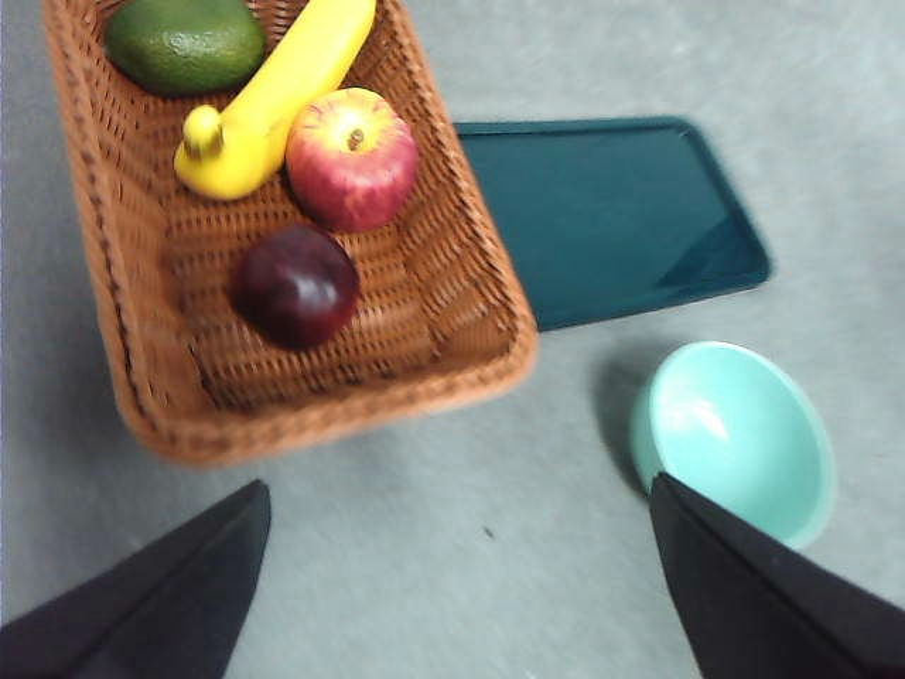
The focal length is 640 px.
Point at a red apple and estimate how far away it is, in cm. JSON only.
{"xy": [351, 159], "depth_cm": 32.7}
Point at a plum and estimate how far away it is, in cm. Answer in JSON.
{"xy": [294, 287], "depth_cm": 29.5}
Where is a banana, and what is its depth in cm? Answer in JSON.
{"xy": [276, 92], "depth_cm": 34.7}
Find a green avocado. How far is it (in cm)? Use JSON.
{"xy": [185, 43], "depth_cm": 34.3}
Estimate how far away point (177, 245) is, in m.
0.343
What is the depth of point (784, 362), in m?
0.482
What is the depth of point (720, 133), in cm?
57.2
